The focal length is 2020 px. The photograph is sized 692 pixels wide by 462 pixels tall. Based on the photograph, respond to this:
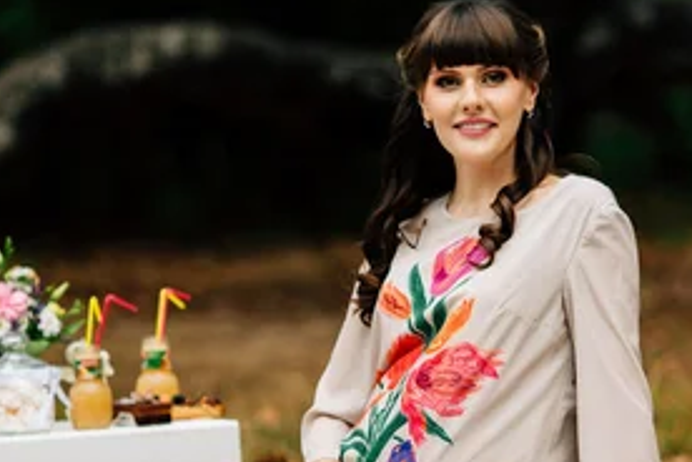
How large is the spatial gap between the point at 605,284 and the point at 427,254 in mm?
434

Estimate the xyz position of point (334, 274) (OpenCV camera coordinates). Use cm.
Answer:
(-9, 35, 1590)

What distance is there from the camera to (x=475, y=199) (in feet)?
14.5

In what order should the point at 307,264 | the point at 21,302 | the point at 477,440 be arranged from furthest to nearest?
the point at 307,264 > the point at 21,302 > the point at 477,440

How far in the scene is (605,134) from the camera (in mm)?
24465

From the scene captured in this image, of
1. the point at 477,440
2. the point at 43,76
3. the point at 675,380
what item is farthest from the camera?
the point at 43,76

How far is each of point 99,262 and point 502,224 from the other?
45.3 ft

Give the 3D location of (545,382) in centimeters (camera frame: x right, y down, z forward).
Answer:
(42, 32, 421)

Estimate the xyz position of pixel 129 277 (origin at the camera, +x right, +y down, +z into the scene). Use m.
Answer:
(-1.74, 0.37, 16.35)

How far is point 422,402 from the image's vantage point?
422cm

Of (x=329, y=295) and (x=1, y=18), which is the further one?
(x=1, y=18)

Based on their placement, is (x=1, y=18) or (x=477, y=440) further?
(x=1, y=18)

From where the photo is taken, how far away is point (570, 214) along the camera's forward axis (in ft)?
13.9

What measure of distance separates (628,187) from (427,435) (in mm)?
19917

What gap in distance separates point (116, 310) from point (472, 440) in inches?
396

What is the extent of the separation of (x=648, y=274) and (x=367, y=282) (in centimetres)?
1128

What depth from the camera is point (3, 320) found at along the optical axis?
526 cm

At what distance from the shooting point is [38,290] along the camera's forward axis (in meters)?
5.43

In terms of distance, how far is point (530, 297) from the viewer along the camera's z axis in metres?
4.20

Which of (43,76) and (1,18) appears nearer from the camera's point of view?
(43,76)

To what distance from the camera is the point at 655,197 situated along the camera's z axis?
927 inches

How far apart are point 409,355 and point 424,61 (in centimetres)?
63

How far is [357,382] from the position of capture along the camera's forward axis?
4.55m
